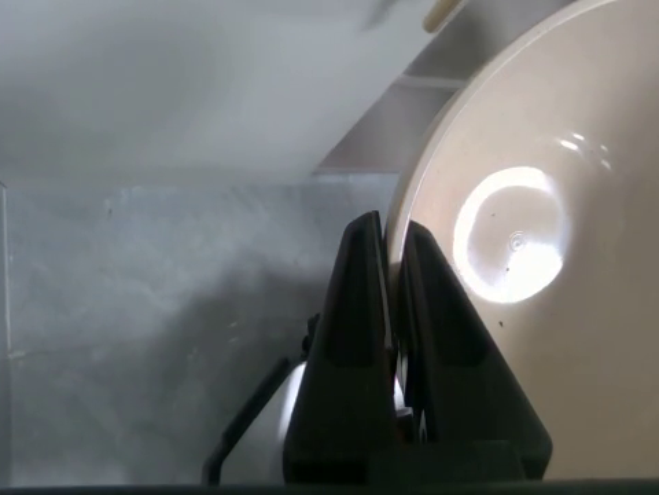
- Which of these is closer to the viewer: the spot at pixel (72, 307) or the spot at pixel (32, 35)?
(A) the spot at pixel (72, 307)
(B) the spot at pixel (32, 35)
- B
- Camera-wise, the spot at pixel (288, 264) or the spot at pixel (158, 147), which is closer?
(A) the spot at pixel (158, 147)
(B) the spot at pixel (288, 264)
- A
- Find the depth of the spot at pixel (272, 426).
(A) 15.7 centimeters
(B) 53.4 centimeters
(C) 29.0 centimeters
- B
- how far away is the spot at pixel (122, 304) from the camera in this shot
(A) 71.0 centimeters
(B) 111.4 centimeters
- A
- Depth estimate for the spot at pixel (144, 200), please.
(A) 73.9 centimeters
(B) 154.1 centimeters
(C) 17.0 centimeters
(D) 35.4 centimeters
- A
